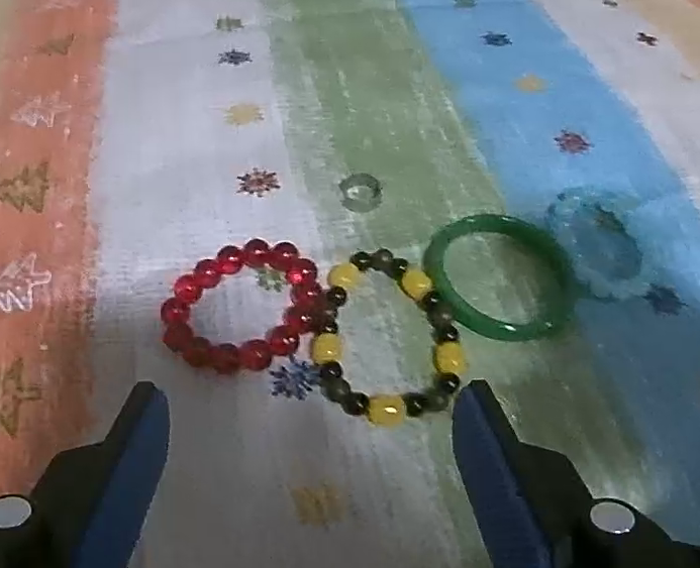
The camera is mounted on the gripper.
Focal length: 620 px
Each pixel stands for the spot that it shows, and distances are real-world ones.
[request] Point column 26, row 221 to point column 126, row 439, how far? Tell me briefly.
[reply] ~10.0 inches
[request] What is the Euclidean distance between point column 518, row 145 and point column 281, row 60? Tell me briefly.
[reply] That's roughly 6.6 inches.
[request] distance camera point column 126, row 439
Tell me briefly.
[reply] It's 3.9 inches away.
